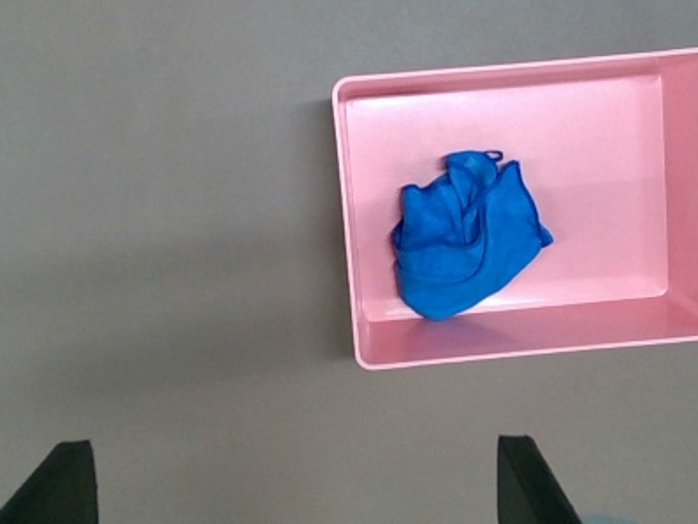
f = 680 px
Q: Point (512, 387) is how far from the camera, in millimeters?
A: 687
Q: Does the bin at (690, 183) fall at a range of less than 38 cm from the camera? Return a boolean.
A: False
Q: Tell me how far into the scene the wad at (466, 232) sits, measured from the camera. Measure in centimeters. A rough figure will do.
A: 63
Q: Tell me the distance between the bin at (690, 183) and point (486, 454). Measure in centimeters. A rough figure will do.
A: 33
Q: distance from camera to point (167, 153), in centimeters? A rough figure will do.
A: 63
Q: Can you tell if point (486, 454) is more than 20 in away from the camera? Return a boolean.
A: True
